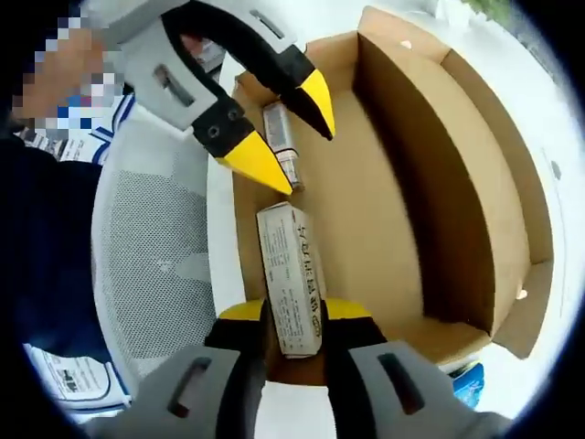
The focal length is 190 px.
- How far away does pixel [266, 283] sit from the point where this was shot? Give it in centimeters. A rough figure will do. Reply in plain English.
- The depth of pixel [266, 283] is 14 cm.
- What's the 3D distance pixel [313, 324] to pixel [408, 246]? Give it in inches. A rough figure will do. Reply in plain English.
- The real-world distance between pixel [313, 324] and pixel [408, 246] is approximately 4 in.
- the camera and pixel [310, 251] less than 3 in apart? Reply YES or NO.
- NO.
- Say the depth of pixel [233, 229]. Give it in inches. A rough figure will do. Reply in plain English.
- The range from the camera to pixel [233, 229] is 9 in.
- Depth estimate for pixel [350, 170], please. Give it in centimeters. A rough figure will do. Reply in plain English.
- The depth of pixel [350, 170] is 19 cm.
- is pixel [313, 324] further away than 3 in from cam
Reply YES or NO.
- YES.
